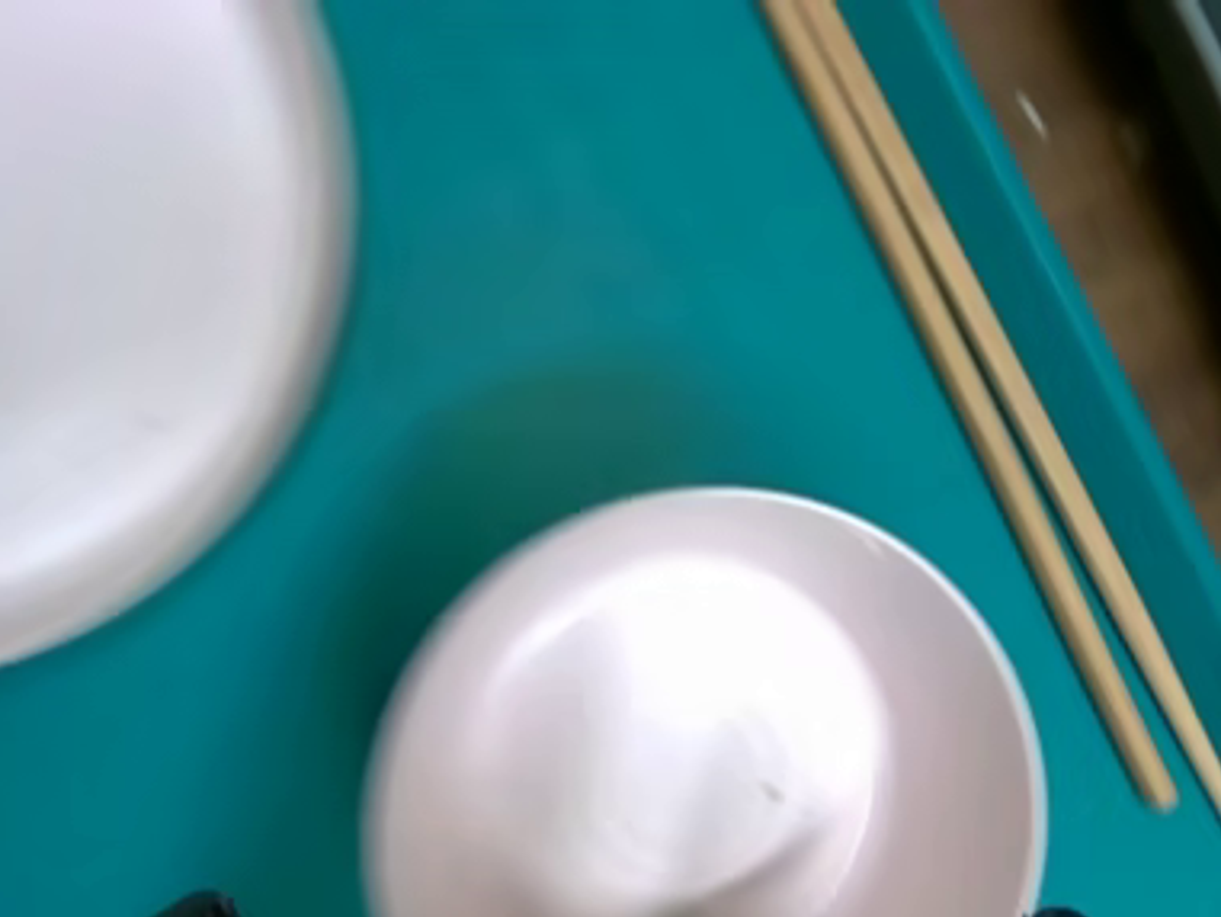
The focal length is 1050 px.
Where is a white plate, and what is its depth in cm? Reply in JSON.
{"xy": [706, 796], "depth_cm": 21.3}
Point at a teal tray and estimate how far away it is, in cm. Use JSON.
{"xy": [626, 325], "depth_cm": 22.2}
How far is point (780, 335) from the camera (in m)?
0.226
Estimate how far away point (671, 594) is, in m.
0.210
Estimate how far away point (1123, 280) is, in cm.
23.6
